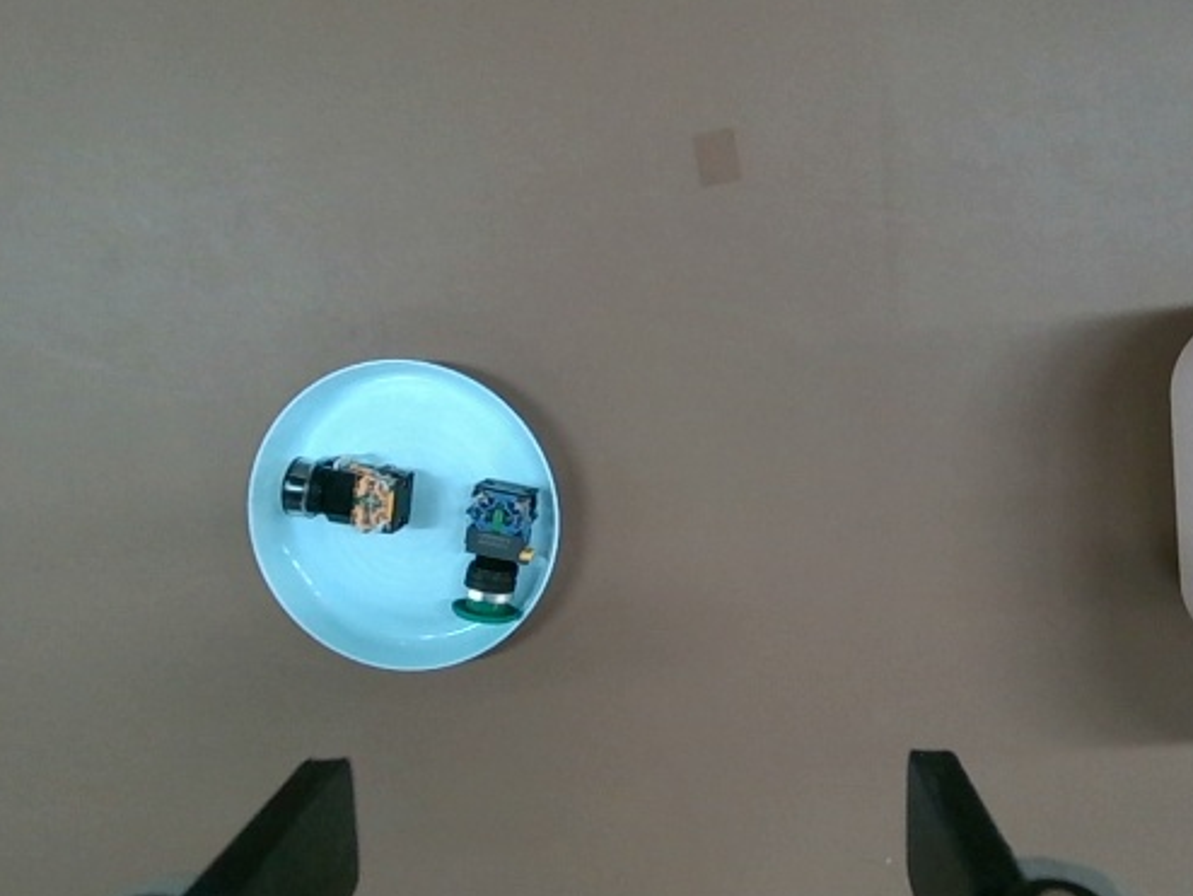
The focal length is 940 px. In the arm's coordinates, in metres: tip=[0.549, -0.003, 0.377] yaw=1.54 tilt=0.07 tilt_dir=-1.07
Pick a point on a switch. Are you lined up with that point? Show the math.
Switch: at (346, 493)
Going straight down, the gripper lands at: (720, 443)
Offset right in the image ≈ -0.210 m
Offset up in the image ≈ -0.022 m
Image right, in the arm's axes = (cos(yaw), sin(yaw)) = (cos(1.54), sin(1.54)) = (0.031, 1.000)
Image up, in the arm's axes = (-sin(yaw), cos(yaw)) = (-1.000, 0.031)
Move = offset right × image right + offset up × image up = -0.210 × (0.031, 1.000) + (-0.022) × (-1.000, 0.031) = (0.015, -0.211) m
Goal = tip + move = (0.549, -0.003) + (0.015, -0.211) = (0.564, -0.214) m
Distance to move = √(0.015² + (-0.211)²) = 0.212 m
Lined up (within 0.02 m)? 0.212 ≥ 0.02, so no
